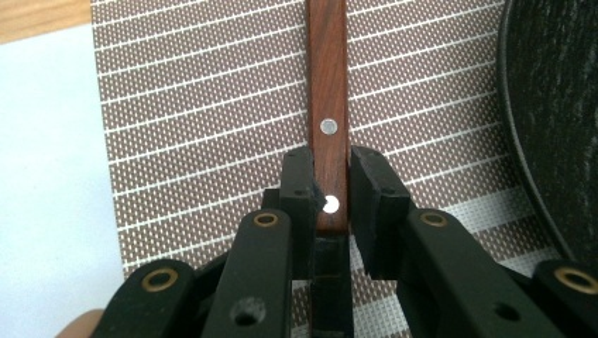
How much distance separates the camera from point (545, 82)? Answer: Estimated at 0.102 meters.
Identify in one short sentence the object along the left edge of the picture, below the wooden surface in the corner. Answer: It is a plain white sheet that looks like paper.
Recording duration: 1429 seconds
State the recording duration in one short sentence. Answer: The recording duration is 1429 seconds.
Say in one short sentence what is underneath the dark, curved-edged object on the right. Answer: A brown and white woven mat is under the dark, curved-edged object.
What's the depth to the wooden handle at (327, 106)? Answer: 0.096 meters, roughly.
Can you see whether point (27, 26) or point (117, 147) is farther from the camera? Answer: Point (27, 26) is farther.
Can you measure point (27, 26) to the wooden handle at (327, 106)? Answer: About 0.155 meters apart.
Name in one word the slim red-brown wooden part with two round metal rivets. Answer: Handle
